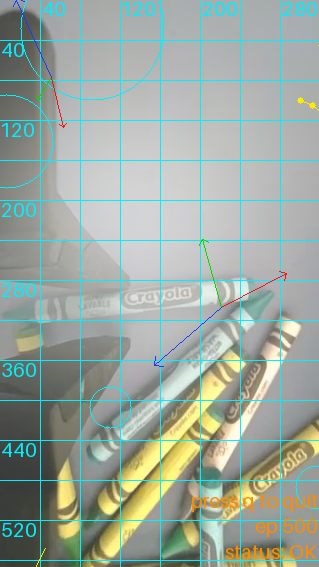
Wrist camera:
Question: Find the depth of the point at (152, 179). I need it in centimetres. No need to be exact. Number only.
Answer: 11

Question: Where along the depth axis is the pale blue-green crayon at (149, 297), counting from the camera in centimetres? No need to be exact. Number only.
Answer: 11

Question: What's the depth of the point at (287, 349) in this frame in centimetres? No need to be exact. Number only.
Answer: 11

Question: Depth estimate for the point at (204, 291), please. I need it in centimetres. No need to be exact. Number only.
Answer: 10

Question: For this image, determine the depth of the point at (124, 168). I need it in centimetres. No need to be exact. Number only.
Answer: 11

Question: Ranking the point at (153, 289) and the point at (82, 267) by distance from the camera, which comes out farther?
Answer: point at (153, 289)

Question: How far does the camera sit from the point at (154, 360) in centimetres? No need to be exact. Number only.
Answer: 11

